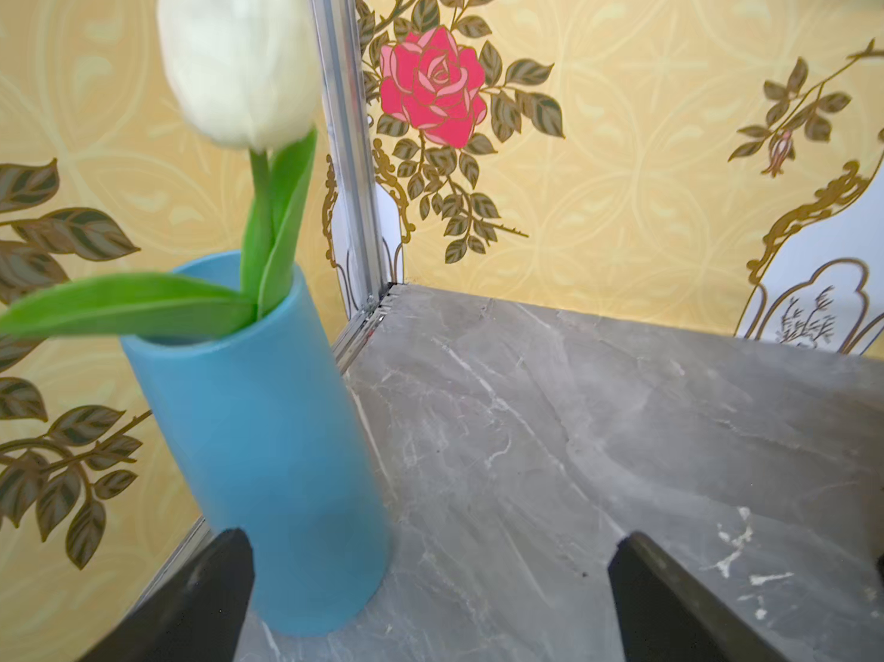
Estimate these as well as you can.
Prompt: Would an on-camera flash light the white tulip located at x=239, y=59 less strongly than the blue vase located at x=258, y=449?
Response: no

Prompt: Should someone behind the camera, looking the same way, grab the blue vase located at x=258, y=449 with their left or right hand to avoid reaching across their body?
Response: left

